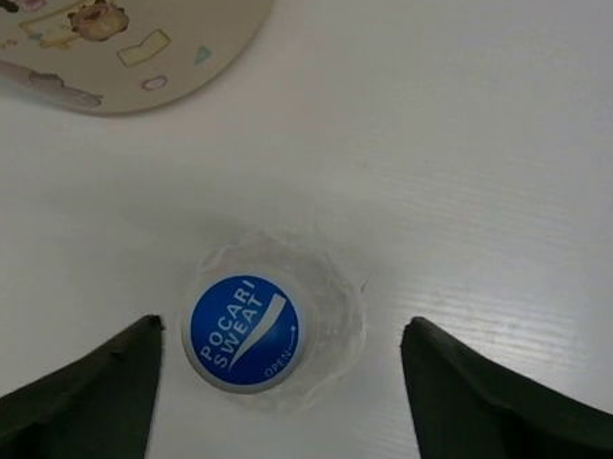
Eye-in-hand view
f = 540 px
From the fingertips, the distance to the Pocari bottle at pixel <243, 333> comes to 0.03 metres.
